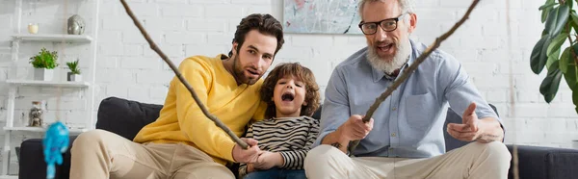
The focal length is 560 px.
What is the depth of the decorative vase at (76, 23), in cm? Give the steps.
Opposite edges: (76, 14), (76, 34)
True span ≈ 12.3 cm
Span in the image = 34 - 14 = 20 px
Depth = focal length · true span / span in the image = 560 · 12.3 / 20 = 344.4 cm
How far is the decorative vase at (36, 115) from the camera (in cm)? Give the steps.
Opposite edges: (36, 101), (35, 127)
True span ≈ 15.2 cm
Span in the image = √((36 - 35)² + (127 - 101)²) = 26 px
Depth = focal length · true span / span in the image = 560 · 15.2 / 26 = 327.4 cm
